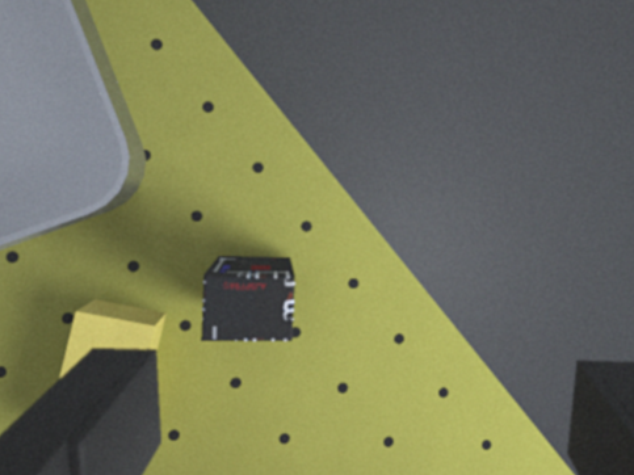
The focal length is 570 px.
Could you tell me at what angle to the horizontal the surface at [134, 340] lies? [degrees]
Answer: 0°
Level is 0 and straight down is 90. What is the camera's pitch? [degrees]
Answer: 83°
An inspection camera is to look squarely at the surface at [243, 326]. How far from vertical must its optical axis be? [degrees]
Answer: 0°
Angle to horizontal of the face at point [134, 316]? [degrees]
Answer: 89°
